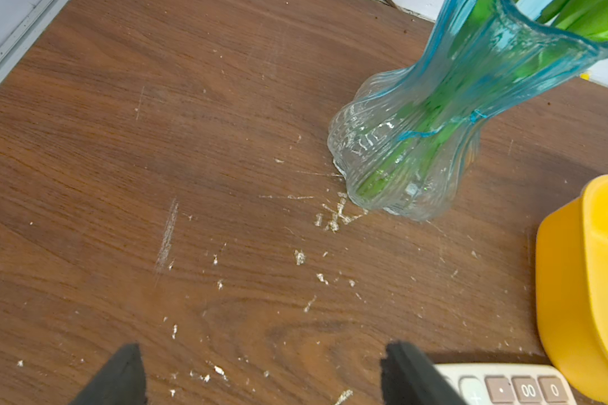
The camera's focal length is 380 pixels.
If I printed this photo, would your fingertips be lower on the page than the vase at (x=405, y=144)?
Yes.
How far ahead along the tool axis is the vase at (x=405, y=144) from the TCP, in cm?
Around 16.9cm forward.
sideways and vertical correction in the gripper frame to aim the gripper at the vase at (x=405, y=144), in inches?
Move the gripper 4.0in right and 1.0in down.
